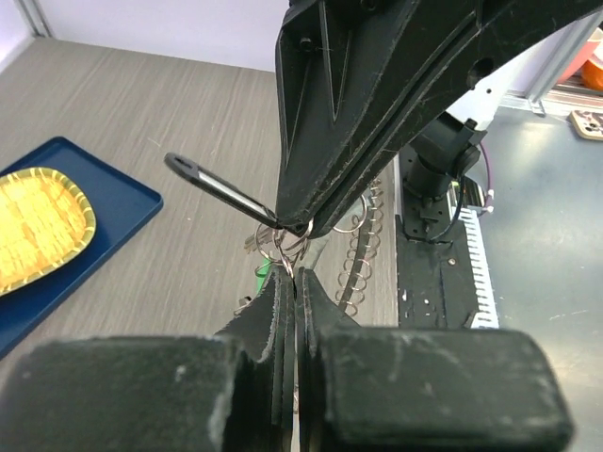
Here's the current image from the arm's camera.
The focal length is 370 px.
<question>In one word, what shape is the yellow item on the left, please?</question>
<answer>Round</answer>
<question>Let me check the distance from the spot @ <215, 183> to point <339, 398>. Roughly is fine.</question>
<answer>0.10 m.</answer>
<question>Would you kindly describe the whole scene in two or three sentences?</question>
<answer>A black gripper reaches up from the bottom of the photo towards thin metal rings, which meet the tip of another black robotic arm or gripper coming in from the top. Below is a greyish-brown wood-grain surface with a dark blue tray on the left holding a yellow, pie-like item. On the right are black mechanical parts and a grey floor, with some orange and red items at the top corner.</answer>
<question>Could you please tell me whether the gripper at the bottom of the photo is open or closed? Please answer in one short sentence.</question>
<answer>The gripper at the bottom is closed, with its fingertips together.</answer>
